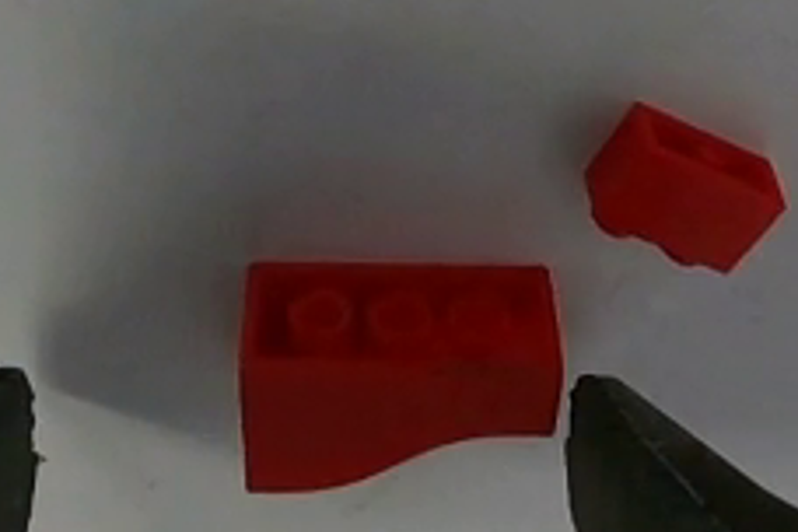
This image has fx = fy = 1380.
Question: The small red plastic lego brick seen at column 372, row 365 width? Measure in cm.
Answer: It measures about 2.0 cm.

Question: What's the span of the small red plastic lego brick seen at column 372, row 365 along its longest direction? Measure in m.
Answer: That's around 0.032 m.

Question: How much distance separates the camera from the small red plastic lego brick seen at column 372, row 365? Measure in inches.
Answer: I'd estimate 5.4 in.

